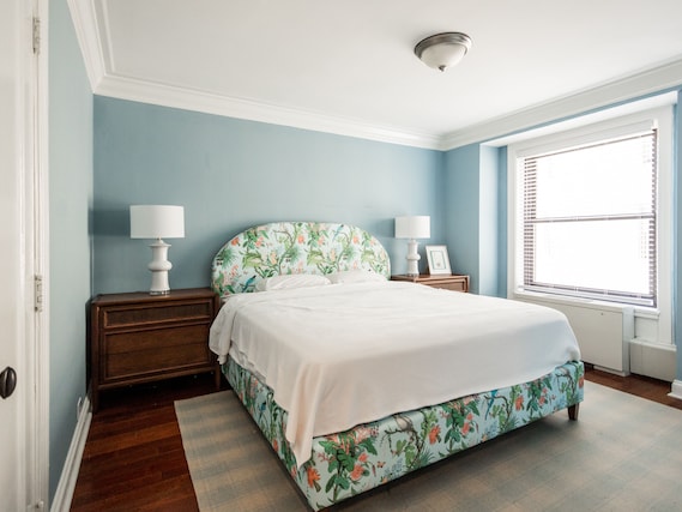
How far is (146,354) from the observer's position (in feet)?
8.70

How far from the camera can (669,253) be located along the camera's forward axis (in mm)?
3177

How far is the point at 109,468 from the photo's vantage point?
6.18 ft

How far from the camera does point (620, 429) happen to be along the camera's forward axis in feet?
7.53

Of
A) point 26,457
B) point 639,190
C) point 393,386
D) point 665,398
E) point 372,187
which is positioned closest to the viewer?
point 26,457

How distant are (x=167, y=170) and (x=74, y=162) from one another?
3.86ft

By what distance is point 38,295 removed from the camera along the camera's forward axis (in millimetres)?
1271

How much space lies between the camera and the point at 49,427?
139 cm

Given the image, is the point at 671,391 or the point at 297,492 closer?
the point at 297,492

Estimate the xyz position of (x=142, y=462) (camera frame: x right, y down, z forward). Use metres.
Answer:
(-1.05, 1.09, 1.94)

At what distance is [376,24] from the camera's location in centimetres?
228

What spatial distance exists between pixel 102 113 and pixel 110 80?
0.87 ft

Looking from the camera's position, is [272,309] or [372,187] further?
[372,187]

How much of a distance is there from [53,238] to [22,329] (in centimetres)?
55

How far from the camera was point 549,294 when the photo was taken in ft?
13.6

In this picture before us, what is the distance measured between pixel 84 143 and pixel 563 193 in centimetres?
436

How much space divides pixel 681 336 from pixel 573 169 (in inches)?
73.0

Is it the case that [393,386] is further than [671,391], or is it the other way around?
[671,391]

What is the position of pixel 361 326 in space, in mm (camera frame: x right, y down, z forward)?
(105, 369, 1941)

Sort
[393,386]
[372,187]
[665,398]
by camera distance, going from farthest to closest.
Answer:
[372,187] → [665,398] → [393,386]

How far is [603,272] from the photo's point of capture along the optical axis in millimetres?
3687

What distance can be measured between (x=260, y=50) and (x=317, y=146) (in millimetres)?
1390

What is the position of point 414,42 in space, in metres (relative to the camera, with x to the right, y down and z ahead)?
(0.49, -1.42, 2.48)
